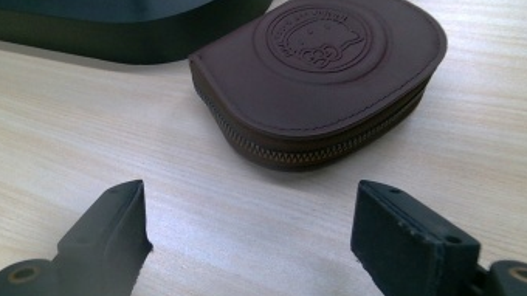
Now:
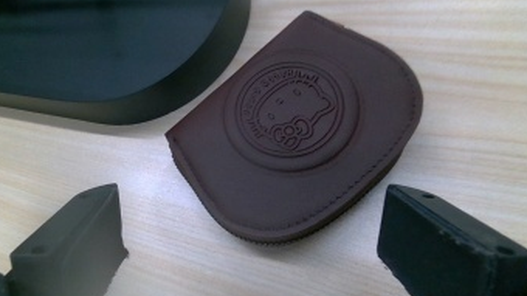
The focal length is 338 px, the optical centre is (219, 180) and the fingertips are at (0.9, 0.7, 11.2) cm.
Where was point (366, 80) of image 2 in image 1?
[393, 22]
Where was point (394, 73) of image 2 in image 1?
[419, 20]
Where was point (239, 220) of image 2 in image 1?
[263, 122]
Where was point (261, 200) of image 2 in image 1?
[287, 106]
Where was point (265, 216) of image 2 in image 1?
[291, 118]
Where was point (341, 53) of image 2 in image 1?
[370, 1]
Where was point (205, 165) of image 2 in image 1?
[230, 76]
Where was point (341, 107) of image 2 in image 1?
[370, 39]
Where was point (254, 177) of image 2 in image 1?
[281, 87]
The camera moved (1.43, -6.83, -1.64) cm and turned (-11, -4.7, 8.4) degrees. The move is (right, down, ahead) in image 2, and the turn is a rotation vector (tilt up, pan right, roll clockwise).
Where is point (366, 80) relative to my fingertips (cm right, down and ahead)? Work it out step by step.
Match in image 1: (393, 22)
Lens distortion: small
Corrected for the turn = (393, 22) rotated by (11, 4.7, -8.4) degrees = (421, -109)
Parallax in y = -109 − 80 = -189 px
Pixels from centre = -109 − 180 = -289 px
Depth = (focal length × move down − pixels from centre × move ahead) / parallax = (338 × (-6.83) − (-289) × (-1.64)) / (-189) = (-2308.54 − 473.96) / (-189) = -2782.5 / (-189) = 14.7 cm
Right of the camera = (x − centre x) × depth / focal length = (366 − 219) × 14.7 / 338 = 6.4 cm
Down from the camera = (y − centre y) × depth / focal length = (80 − 180) × 14.7 / 338 = -4.3 cm
Offset = (right, down, depth) − fingertips = (6.4, -4.3, 14.7) − (0.9, 0.7, 11.2) = (5.5, -5.0, 3.5) cm
Between the fingers? no
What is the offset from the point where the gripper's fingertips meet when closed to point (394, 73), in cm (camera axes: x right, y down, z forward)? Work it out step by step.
Match in image 1: (419, 20)
Lens distortion: small
Corrected for the turn = (419, 20) rotated by (11, 4.7, -8.4) degrees = (453, -118)
Parallax in y = -118 − 73 = -191 px
Pixels from centre = -118 − 180 = -298 px
Depth = (focal length × move down − pixels from centre × move ahead) / parallax = (338 × (-6.83) − (-298) × (-1.64)) / (-191) = (-2308.54 − 488.72) / (-191) = -2797.26 / (-191) = 14.6 cm
Right of the camera = (x − centre x) × depth / focal length = (394 − 219) × 14.6 / 338 = 7.6 cm
Down from the camera = (y − centre y) × depth / focal length = (73 − 180) × 14.6 / 338 = -4.6 cm
Offset = (right, down, depth) − fingertips = (7.6, -4.6, 14.6) − (0.9, 0.7, 11.2) = (6.7, -5.3, 3.4) cm
Between the fingers? no
